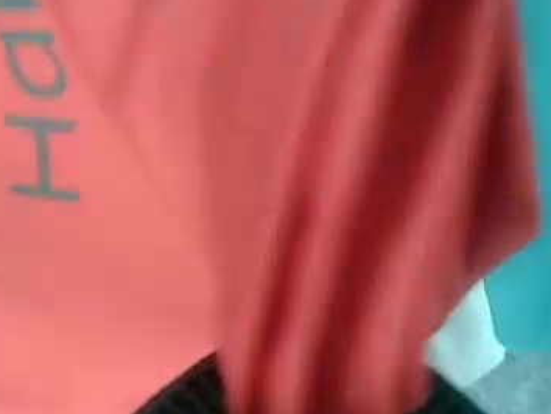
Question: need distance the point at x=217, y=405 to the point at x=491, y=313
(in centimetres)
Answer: around 10.1cm

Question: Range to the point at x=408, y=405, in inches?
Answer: around 4.2in

